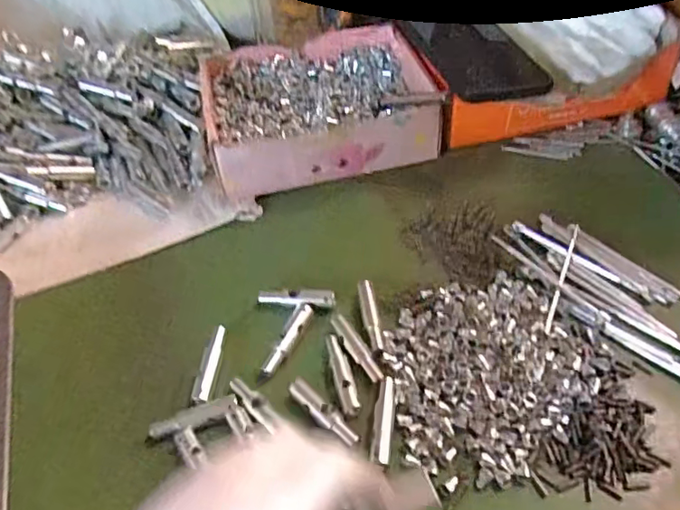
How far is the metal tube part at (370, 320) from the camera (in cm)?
35.9
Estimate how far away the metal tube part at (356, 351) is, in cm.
34.4
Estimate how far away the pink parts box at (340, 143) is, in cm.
46.8
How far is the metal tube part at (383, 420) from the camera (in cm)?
31.5
